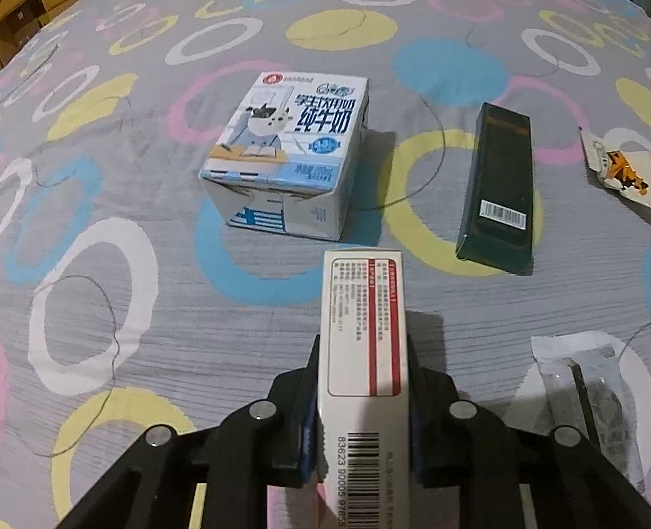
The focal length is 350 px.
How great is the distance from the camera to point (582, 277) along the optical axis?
15.0cm

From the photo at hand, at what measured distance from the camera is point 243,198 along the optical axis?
0.505ft

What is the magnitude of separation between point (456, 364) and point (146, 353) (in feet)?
0.475

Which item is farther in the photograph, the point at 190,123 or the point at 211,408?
the point at 190,123

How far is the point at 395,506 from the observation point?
6.9 cm

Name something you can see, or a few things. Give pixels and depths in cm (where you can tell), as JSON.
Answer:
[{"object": "white-and-orange snack wrapper", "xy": [619, 166], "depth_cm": 17.2}, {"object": "dark green box", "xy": [501, 183], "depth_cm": 16.3}, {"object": "wooden dresser", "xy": [11, 9]}, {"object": "blue-and-white milk carton", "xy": [287, 156], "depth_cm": 14.4}, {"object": "clear plastic wrapper", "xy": [585, 392]}]

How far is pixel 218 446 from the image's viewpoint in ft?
0.215

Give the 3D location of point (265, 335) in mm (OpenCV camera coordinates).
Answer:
(-27, 31, 151)

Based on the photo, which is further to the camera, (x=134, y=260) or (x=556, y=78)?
(x=556, y=78)

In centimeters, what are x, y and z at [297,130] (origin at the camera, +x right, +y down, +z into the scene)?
(-1.4, -6.2, 15.3)

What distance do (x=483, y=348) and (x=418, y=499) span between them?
0.236 feet

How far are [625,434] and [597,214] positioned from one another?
138 millimetres

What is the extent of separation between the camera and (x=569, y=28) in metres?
0.308

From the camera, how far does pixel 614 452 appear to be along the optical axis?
0.093m

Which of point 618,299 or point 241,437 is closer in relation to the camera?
point 241,437

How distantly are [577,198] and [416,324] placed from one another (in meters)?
0.141

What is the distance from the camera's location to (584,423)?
103 mm

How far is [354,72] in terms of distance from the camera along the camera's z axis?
24.2 centimetres
